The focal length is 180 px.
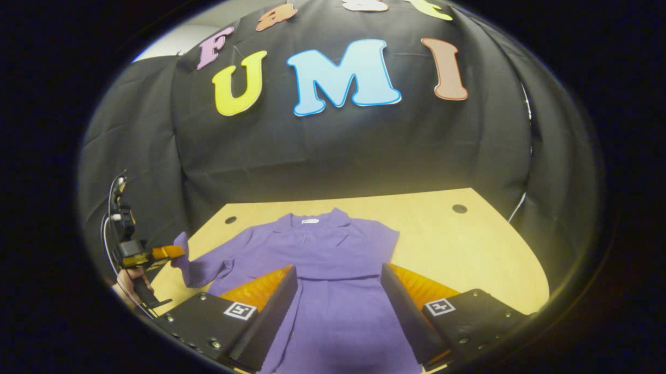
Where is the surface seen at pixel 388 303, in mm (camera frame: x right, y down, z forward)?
(93, 225, 223)

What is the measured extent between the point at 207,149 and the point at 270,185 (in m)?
0.425

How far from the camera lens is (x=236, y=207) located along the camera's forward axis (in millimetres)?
671

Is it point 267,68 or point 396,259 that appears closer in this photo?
point 396,259

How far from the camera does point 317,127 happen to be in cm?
55.3

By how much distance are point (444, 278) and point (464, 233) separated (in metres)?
0.165

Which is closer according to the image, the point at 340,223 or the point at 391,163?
the point at 340,223

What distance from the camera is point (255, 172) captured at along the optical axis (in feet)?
2.218

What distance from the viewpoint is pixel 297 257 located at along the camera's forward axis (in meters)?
0.349

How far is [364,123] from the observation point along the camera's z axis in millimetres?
516

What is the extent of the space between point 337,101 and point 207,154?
0.686 metres

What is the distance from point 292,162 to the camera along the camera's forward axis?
62.2cm

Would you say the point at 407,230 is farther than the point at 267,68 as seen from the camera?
No

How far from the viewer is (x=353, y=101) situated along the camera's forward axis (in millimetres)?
489

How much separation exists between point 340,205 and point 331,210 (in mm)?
41

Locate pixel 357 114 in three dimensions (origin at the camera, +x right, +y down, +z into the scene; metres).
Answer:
(0.078, -0.261, 0.507)

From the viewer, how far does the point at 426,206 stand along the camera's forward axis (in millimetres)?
487

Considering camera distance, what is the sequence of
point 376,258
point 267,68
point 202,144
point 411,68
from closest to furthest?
point 376,258 < point 411,68 < point 267,68 < point 202,144

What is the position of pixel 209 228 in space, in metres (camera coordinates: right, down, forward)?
(-0.475, 0.175, 0.527)

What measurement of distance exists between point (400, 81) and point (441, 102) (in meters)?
0.160

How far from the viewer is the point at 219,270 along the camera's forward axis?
12.36 inches

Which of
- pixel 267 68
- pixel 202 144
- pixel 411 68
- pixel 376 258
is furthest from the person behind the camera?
pixel 202 144

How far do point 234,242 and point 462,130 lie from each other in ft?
2.811
